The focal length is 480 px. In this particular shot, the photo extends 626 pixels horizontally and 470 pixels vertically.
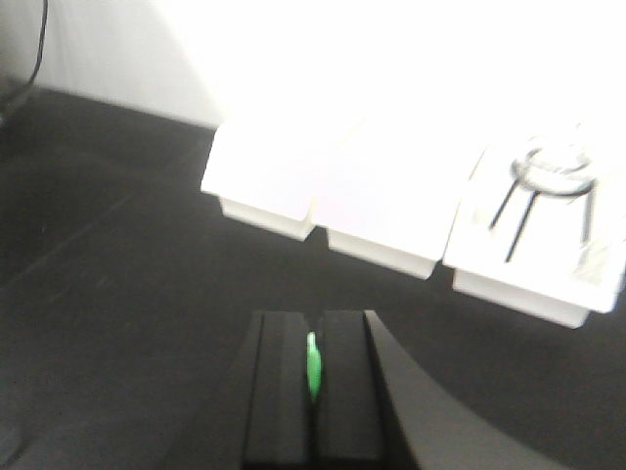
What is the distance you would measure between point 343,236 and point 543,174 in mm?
224

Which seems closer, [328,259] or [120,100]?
[328,259]

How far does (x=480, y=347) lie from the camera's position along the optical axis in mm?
486

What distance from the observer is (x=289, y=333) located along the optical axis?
105mm

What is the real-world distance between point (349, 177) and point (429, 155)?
0.172 meters

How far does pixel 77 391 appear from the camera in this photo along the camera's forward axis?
0.454m

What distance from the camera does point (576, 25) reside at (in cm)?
53.7

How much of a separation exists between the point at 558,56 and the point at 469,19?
0.111 m

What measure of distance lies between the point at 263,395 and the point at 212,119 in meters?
0.832

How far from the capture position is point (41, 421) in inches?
16.96

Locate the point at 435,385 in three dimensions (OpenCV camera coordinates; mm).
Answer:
(22, 29, 86)

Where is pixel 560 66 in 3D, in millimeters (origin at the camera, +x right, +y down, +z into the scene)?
(290, -180, 567)

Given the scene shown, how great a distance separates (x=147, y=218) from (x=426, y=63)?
1.405 feet

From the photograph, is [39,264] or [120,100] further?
[120,100]

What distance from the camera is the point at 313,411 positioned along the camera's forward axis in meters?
0.086

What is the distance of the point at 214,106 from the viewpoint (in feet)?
2.796

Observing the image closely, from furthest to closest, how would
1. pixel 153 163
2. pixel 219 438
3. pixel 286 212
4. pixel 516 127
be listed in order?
pixel 153 163
pixel 516 127
pixel 286 212
pixel 219 438

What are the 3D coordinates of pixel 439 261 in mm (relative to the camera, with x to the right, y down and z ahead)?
(153, 50, 581)

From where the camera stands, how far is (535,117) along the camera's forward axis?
2.011 feet

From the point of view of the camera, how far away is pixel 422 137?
0.678 m

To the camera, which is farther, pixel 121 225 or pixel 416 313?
pixel 121 225

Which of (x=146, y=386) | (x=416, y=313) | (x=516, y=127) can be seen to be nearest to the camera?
(x=146, y=386)

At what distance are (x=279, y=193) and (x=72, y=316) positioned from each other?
263 mm
